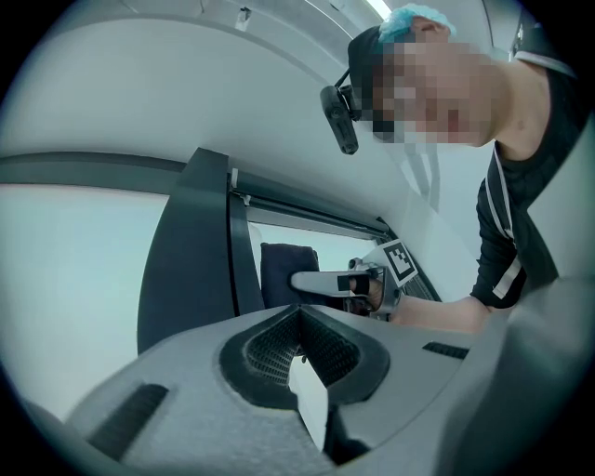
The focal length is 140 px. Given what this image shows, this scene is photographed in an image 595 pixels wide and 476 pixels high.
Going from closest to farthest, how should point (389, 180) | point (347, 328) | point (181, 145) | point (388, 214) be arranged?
point (347, 328) → point (181, 145) → point (389, 180) → point (388, 214)

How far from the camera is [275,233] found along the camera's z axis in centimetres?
39.0

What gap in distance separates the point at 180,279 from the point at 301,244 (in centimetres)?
35.2

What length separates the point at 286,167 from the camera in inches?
14.42

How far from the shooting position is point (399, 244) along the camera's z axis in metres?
0.203

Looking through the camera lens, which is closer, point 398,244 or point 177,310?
point 177,310

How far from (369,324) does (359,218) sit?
0.514 meters

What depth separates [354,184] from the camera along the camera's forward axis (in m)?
0.497

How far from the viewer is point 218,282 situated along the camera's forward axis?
12.5 cm

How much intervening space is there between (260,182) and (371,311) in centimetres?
30.5

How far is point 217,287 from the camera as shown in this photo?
0.394ft

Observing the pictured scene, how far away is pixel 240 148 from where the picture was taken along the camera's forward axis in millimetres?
286

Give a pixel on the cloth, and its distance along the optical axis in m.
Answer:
[284, 274], 0.183 m

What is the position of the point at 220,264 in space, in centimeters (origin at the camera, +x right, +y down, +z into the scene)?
(-8.3, 3.0, 13.7)

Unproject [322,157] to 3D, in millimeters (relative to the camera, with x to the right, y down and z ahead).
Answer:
(69, -228, 371)

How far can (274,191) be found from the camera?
0.292 metres

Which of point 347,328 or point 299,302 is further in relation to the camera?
point 299,302

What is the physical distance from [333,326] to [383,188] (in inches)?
26.48
